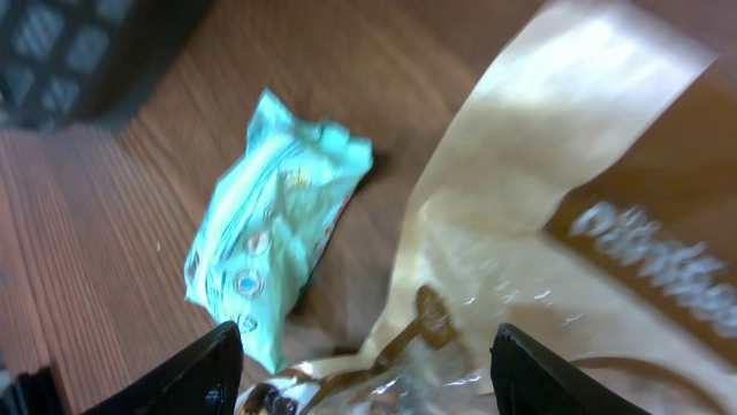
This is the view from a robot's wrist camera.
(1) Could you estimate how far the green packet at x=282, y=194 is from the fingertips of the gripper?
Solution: About 3.1 inches.
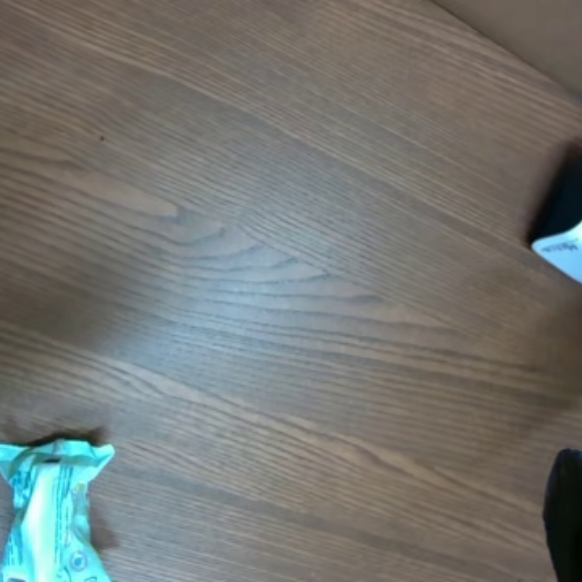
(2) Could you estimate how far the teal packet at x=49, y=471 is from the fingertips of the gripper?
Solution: About 11.5 inches.
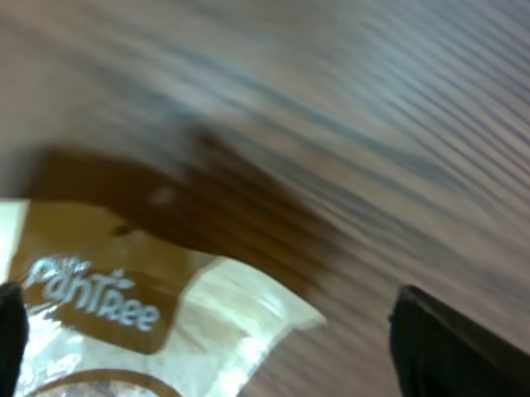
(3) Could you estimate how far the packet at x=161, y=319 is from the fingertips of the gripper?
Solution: About 2.9 inches.
